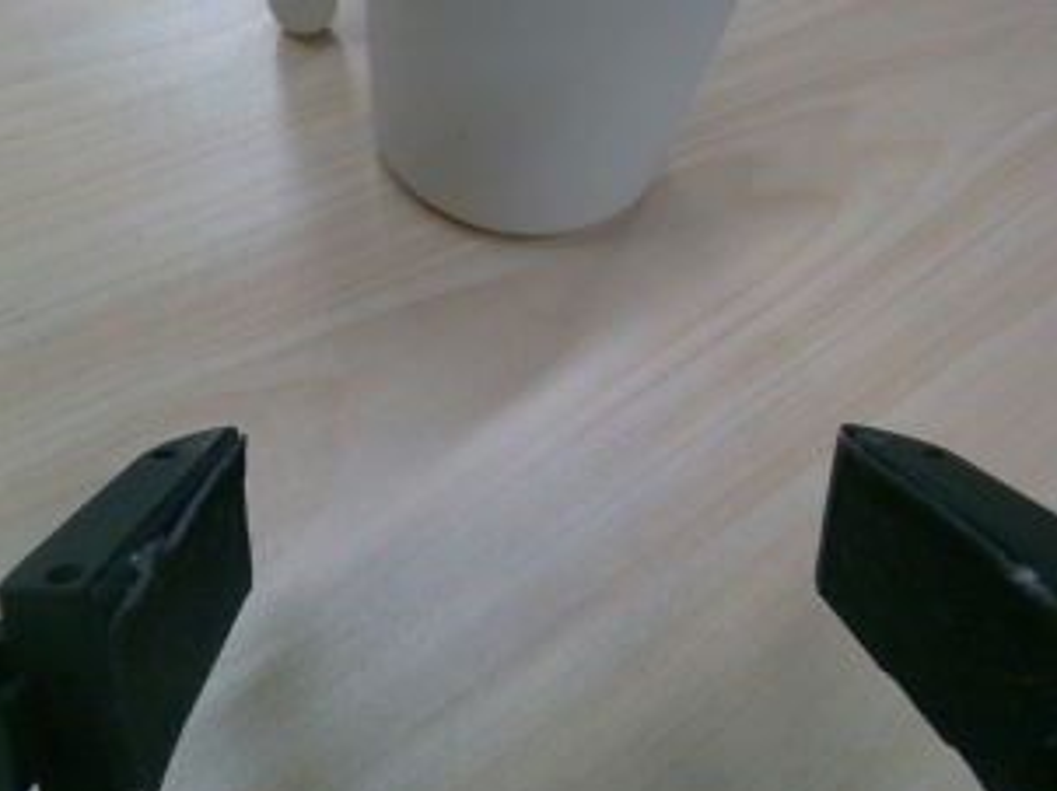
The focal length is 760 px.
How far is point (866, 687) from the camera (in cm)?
13.5
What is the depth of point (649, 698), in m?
0.130
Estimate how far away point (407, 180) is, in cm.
16.9
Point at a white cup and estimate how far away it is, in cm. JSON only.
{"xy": [533, 92], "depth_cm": 13.3}
